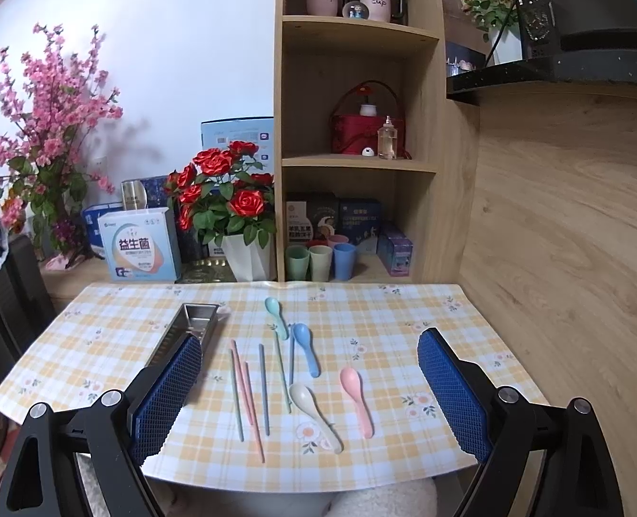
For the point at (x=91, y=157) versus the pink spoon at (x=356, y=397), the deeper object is the point at (x=91, y=157).
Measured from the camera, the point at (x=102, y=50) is 74.9 cm away.
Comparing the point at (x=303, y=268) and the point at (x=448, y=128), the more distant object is the point at (x=303, y=268).
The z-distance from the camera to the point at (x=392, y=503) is 27.8 cm.
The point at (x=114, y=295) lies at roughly 73.6 cm from the camera.
